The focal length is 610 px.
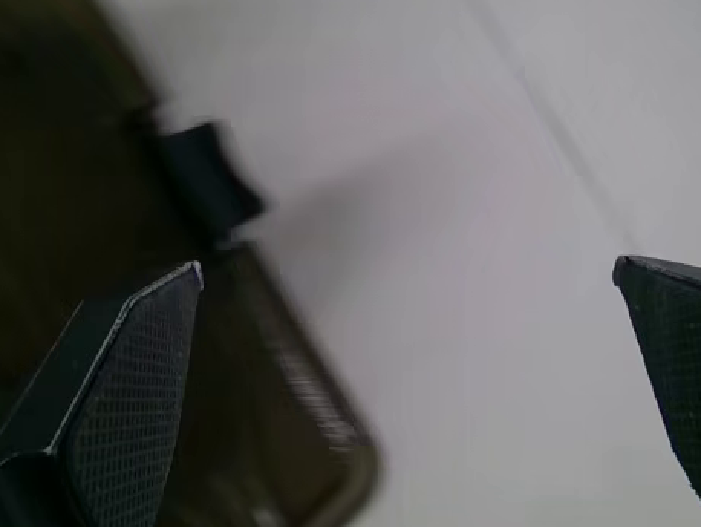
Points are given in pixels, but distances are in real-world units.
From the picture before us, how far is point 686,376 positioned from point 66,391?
79mm

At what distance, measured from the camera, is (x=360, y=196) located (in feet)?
0.678

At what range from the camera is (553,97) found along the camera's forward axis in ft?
1.023

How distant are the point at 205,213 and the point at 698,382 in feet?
0.408

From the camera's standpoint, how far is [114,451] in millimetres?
66

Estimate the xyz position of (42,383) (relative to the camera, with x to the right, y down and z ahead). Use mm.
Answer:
(-33, 13, 63)

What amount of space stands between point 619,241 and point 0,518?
296 millimetres

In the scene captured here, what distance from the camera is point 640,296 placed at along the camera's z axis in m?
0.097

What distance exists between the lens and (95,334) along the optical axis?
0.226ft

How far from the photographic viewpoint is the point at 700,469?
0.082 metres

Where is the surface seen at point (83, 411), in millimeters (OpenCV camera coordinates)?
(-27, 15, 60)

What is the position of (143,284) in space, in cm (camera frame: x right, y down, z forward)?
(-2.9, 0.3, 8.4)

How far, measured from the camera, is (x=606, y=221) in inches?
11.83

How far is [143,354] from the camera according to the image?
0.075m

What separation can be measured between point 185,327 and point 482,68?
23.4 centimetres

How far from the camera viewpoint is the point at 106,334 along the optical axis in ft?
0.225
